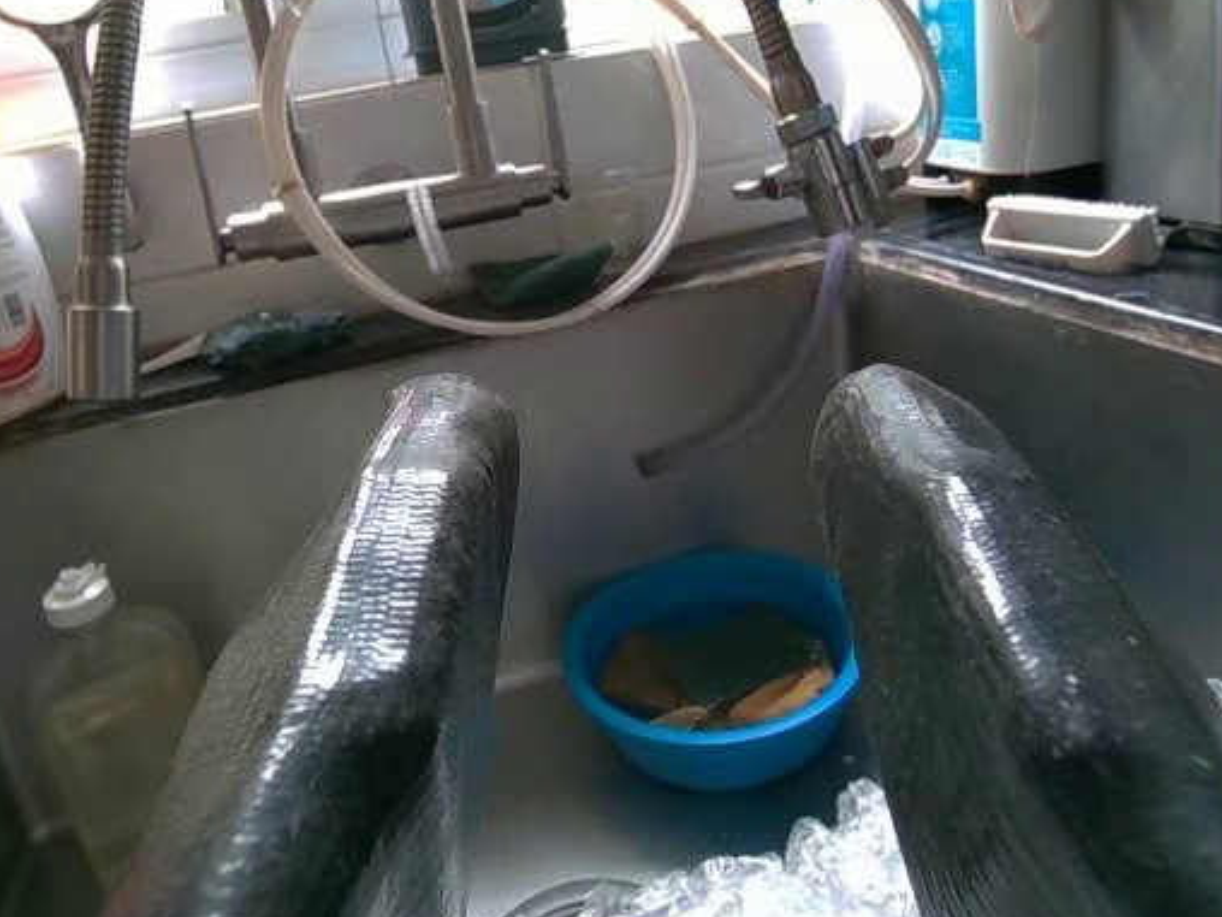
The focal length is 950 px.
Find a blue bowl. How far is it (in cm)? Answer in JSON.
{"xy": [701, 586], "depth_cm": 55.5}
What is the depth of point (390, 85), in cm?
53.2
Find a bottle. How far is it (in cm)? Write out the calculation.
Location: (119, 689)
Opposite edges: (98, 876), (125, 610)
Span in the image = sqrt((125 - 98)^2 + (876 - 610)^2) = 267 px
Physical span ≈ 13.1 cm
Distance from the camera = focal length * physical span / span in the image = 950 * 13.1 / 267 = 46.6 cm
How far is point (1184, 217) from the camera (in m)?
0.428
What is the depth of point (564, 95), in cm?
53.9
